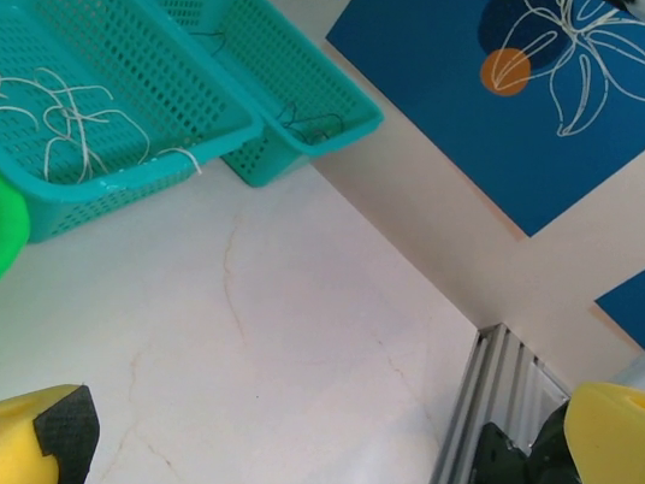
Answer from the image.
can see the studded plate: no
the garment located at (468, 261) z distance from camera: not in view
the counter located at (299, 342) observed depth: 46.4 centimeters
